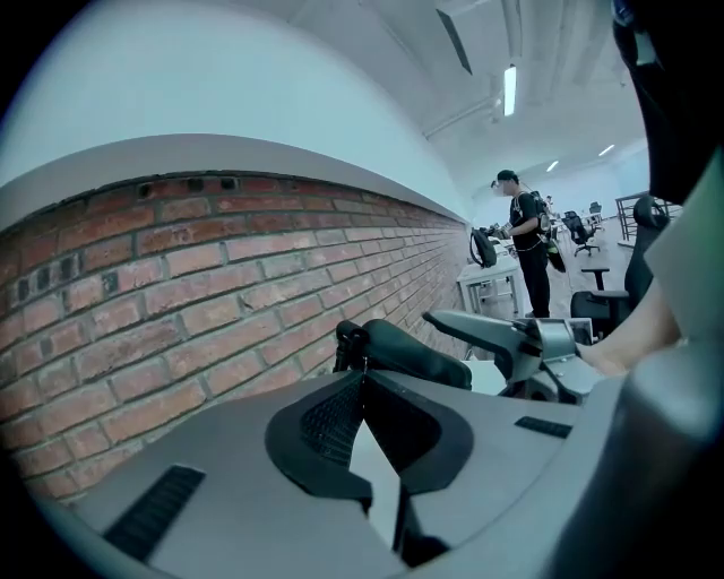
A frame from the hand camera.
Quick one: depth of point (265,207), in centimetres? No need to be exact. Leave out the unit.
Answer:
37
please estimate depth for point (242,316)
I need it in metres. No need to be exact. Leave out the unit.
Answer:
0.30
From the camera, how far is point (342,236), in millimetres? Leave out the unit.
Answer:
546
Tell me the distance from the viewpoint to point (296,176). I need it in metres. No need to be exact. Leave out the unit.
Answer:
0.45
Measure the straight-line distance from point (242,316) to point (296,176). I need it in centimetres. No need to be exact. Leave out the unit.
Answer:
43
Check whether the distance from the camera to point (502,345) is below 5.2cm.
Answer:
No
